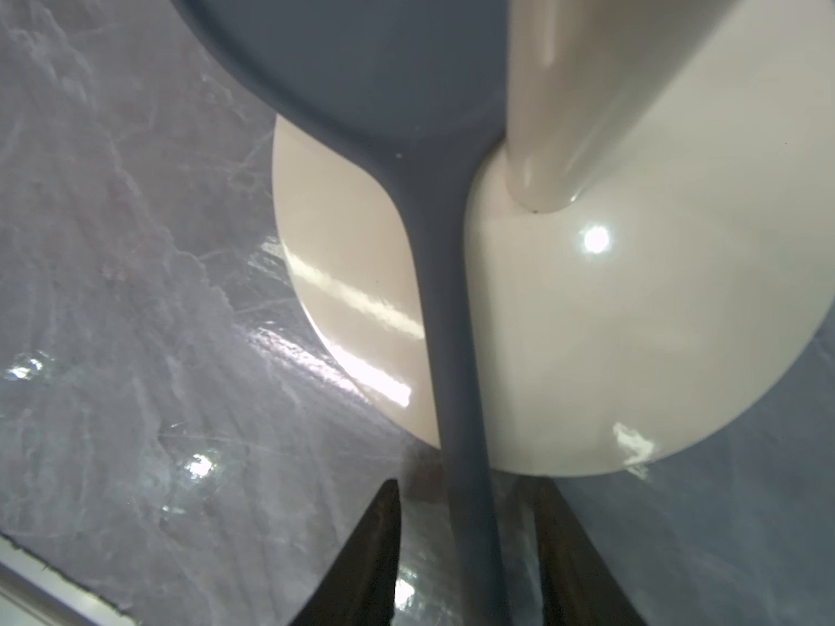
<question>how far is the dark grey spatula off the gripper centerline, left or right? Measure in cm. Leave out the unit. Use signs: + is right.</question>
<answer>-3.5</answer>
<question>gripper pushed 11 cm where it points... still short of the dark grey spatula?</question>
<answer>No.</answer>
